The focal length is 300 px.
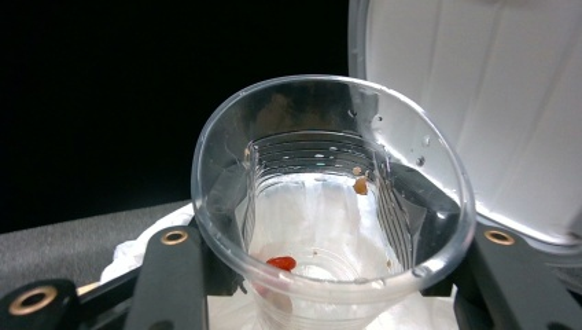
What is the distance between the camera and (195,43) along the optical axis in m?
0.906

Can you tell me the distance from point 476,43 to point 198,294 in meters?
0.177

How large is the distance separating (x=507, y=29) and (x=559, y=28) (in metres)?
0.021

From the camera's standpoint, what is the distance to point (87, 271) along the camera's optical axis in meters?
1.100

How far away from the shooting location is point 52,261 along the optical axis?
112.4cm

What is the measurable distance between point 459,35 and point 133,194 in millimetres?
1319

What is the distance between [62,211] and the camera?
48.22 inches

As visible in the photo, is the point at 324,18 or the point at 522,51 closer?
the point at 522,51

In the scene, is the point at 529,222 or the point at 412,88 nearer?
the point at 529,222

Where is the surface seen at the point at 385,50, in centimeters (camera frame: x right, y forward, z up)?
(6.7, 21.0, 8.1)

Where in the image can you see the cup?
(330, 206)

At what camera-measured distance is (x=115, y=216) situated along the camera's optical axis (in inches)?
52.91

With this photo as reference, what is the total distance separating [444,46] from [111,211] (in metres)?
1.425

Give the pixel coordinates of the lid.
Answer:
(479, 103)

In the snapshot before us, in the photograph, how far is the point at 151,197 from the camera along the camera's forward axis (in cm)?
126.1

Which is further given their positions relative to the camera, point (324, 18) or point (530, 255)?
point (324, 18)

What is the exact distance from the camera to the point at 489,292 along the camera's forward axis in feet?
0.192

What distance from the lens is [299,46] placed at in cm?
98.9

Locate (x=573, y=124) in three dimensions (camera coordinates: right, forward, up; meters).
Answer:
(0.126, 0.133, 0.018)
